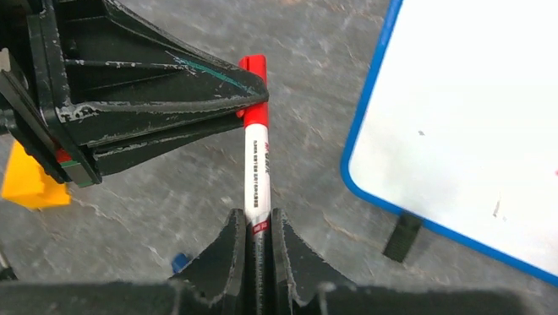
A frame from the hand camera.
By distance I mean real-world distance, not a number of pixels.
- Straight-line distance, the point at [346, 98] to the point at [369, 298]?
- 26.7 centimeters
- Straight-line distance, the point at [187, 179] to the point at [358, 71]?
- 16.1 centimeters
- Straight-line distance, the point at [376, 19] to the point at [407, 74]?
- 14.4 centimeters
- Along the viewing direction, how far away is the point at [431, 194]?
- 21.1 centimeters
